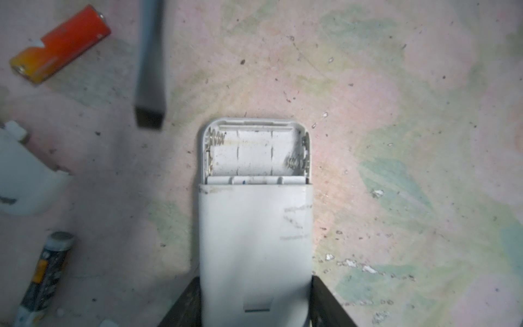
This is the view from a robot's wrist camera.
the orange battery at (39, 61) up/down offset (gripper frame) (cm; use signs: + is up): +10
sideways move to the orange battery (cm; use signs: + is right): -10
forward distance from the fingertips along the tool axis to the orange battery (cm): 4
